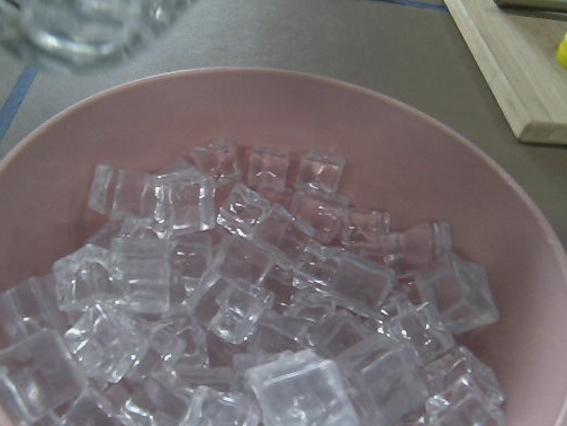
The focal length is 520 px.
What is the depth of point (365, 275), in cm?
21.7
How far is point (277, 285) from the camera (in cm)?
21.7
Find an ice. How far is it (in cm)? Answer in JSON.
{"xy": [34, 374], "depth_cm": 15.4}
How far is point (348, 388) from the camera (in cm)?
17.9
